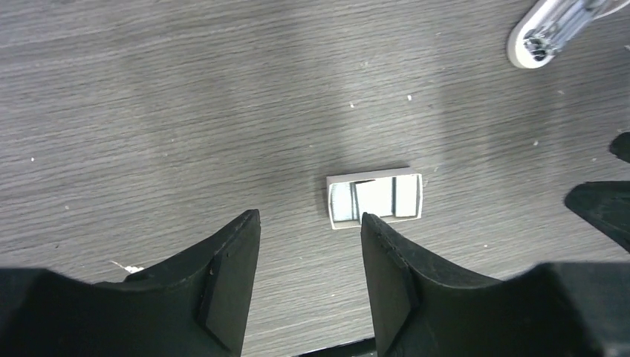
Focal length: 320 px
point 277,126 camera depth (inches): 7.1
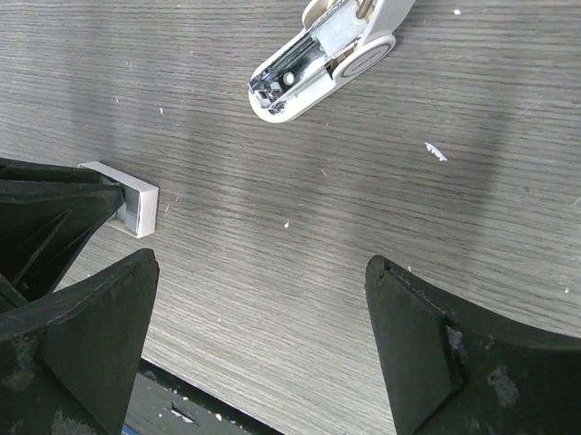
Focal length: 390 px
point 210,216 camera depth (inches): 8.5
